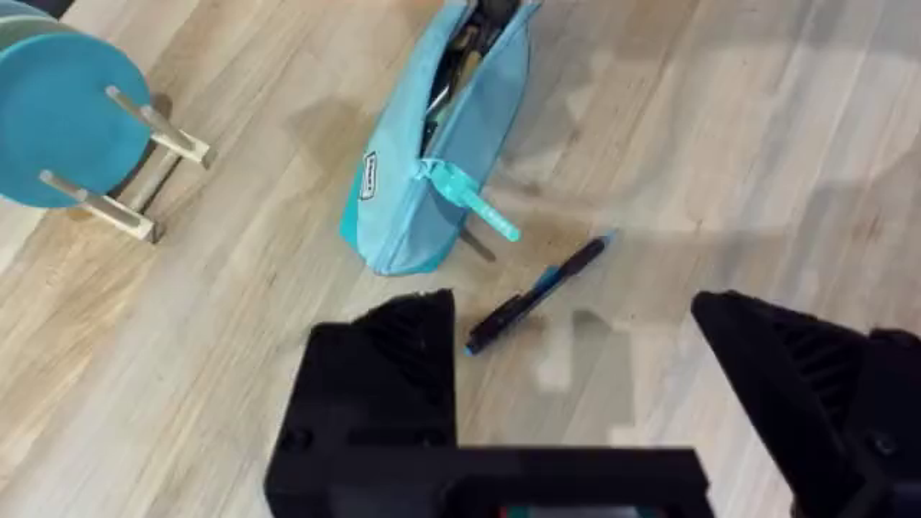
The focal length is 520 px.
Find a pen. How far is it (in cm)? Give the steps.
Pixel: (540, 292)
Opposite edges: (467, 347), (604, 236)
Size in pixels = sqrt((604 - 467)**2 + (347 - 236)**2) = 176 px
Actual size ~ 13.2 cm
Depth = focal length * actual size / size in pixels = 520 * 13.2 / 176 = 39.0 cm
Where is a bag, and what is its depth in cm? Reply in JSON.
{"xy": [430, 158], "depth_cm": 29.9}
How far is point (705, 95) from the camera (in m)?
0.430
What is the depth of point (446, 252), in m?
0.382
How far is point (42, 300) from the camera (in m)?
0.374
